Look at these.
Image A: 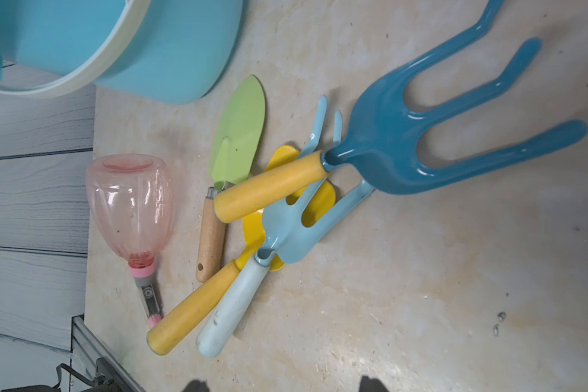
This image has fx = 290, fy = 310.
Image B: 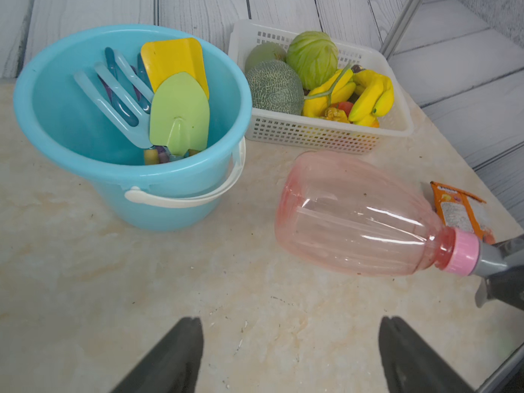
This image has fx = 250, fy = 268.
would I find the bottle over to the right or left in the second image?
Right.
